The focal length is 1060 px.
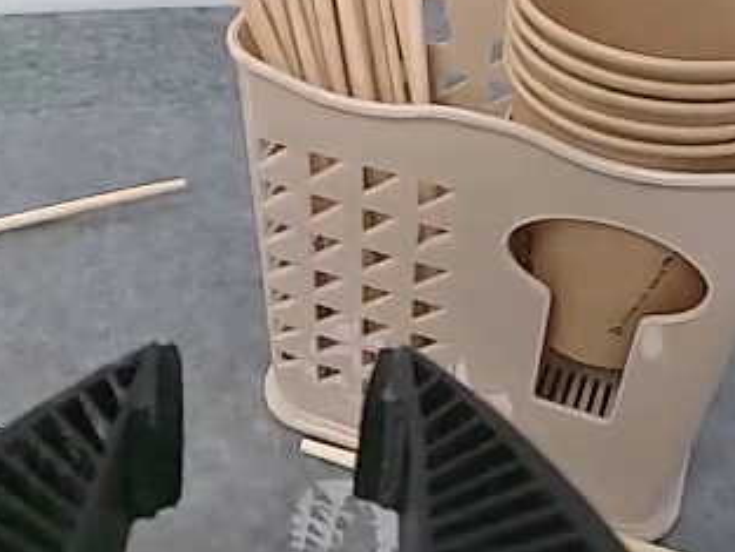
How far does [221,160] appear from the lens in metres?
0.472

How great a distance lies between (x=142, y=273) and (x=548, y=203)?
0.705 ft

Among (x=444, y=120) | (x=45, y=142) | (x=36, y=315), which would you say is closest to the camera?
(x=444, y=120)

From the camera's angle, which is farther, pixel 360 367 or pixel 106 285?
pixel 106 285

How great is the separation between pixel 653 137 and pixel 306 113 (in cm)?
8.5

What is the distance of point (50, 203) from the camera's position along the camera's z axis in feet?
1.484

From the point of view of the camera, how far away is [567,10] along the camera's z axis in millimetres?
275

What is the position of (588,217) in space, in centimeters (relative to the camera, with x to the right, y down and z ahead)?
(5.2, -1.4, 25.8)

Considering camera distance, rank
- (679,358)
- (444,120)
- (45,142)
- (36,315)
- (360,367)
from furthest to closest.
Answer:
(45,142), (36,315), (360,367), (679,358), (444,120)

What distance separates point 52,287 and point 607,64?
0.871 feet

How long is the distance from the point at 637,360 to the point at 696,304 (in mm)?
26

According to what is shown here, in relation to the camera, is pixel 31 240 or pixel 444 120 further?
pixel 31 240

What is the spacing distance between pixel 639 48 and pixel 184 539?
20.7 centimetres

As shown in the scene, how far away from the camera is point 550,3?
26.9 cm

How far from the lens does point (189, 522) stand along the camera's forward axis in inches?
13.92

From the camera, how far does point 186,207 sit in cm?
45.1

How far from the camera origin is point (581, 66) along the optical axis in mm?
233

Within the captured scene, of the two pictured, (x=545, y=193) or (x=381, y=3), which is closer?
(x=545, y=193)

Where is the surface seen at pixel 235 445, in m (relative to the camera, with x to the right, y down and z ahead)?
(-0.046, 0.059, 0.374)

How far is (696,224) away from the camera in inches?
9.77

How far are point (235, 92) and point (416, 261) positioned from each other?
240 millimetres

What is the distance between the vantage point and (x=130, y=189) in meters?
0.454

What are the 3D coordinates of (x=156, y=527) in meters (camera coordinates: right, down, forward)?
(-0.069, 0.082, 0.352)
